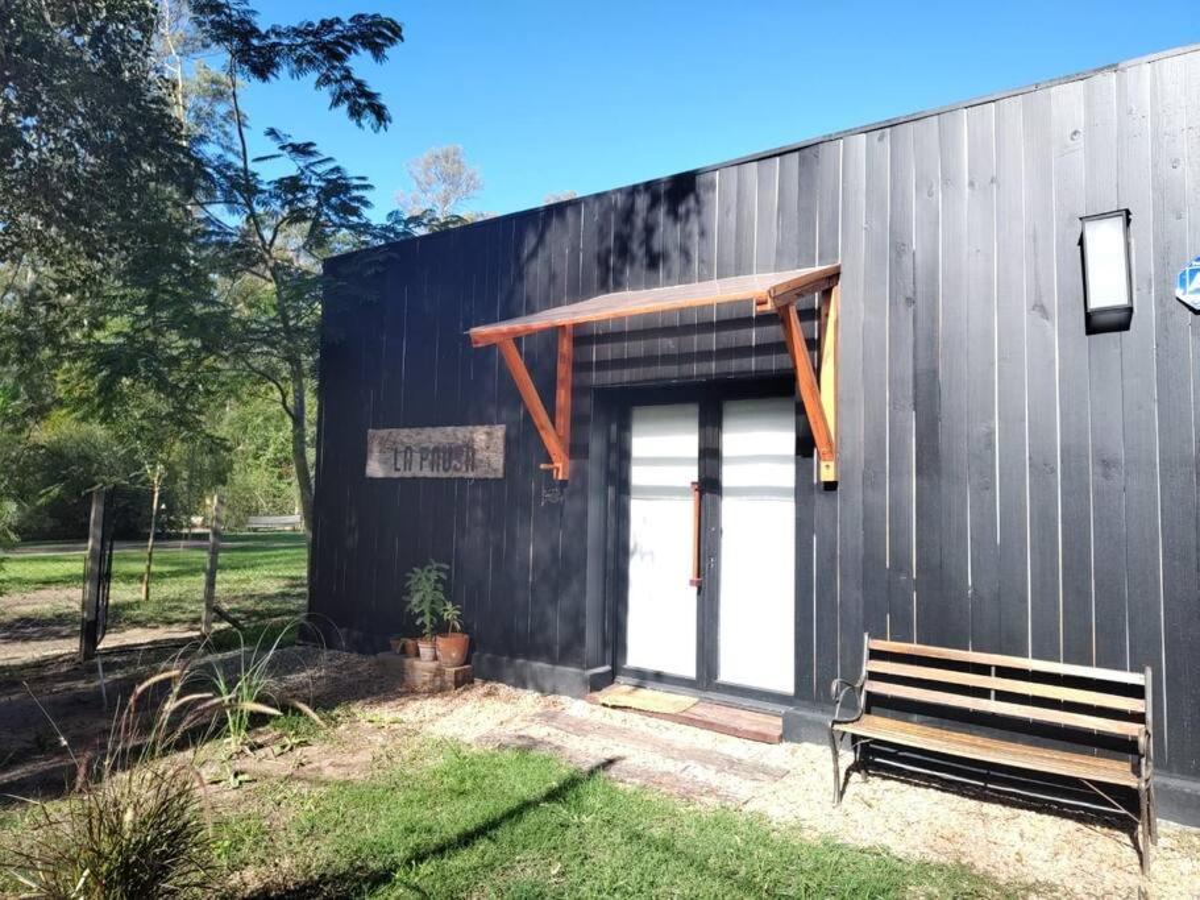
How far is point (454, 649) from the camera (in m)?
5.879
